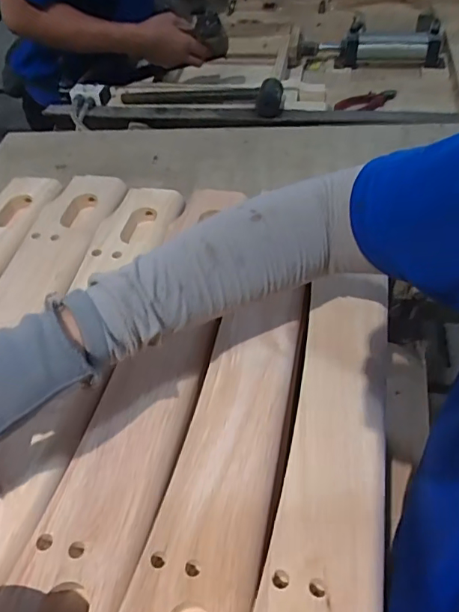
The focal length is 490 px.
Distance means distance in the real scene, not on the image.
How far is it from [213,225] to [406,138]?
62.7cm

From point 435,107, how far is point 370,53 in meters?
0.24

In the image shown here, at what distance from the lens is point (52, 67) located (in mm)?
1058

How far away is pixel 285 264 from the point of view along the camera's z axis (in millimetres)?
330

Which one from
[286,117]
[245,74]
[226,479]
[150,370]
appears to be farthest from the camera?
[245,74]

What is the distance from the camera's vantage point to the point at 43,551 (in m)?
0.31

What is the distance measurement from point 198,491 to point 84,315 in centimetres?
14.6

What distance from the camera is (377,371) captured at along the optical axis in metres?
0.38

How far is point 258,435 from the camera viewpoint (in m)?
0.35

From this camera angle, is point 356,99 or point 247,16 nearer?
point 356,99

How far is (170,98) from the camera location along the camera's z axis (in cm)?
100.1

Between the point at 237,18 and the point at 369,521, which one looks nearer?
the point at 369,521

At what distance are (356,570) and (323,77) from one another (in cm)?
112.5

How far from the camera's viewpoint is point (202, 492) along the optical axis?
0.33 metres

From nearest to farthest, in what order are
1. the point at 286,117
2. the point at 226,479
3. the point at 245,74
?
the point at 226,479 → the point at 286,117 → the point at 245,74

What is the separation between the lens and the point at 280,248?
1.060 feet

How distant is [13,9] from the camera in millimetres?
948

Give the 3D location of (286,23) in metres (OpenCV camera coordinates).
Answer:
(0.145, -0.721, 1.261)

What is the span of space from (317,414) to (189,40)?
2.892ft

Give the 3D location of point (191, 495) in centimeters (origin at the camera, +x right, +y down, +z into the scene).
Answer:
(-2.6, 12.7, 33.1)

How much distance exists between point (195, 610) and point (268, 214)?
0.25 meters

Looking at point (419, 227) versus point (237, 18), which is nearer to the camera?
point (419, 227)

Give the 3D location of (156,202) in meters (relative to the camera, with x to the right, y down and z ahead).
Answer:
(-0.080, -0.115, 0.548)
